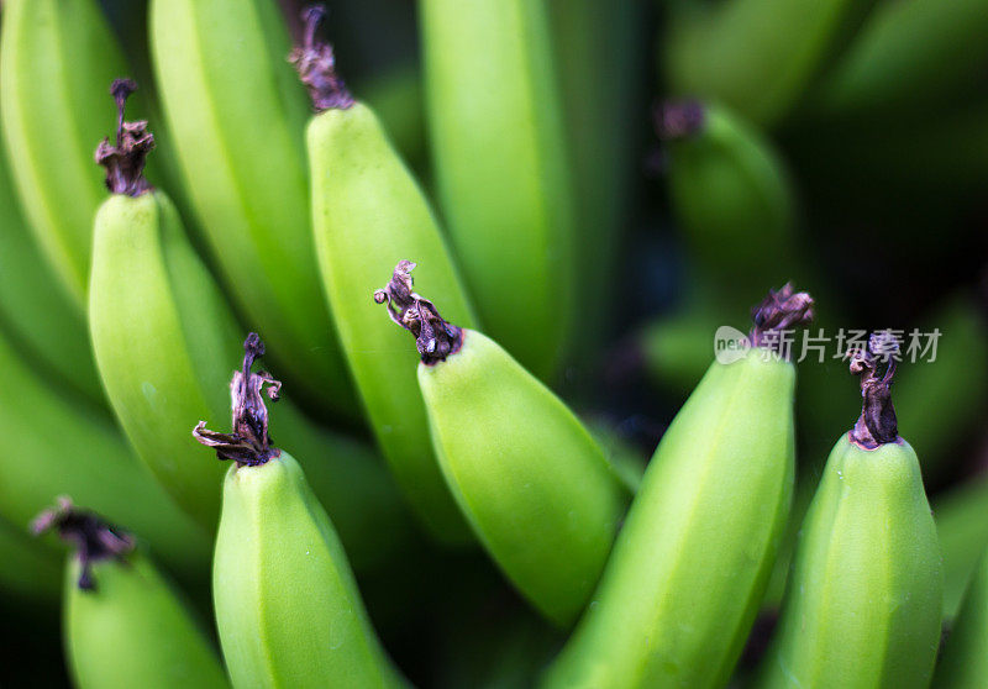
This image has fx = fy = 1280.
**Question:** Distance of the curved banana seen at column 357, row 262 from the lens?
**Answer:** 32.9 cm

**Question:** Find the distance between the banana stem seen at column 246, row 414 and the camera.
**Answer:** 30.3 cm

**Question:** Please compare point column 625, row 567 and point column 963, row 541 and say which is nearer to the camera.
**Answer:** point column 625, row 567

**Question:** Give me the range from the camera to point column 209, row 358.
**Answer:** 33.2 cm

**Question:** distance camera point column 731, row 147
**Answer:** 42.5 cm

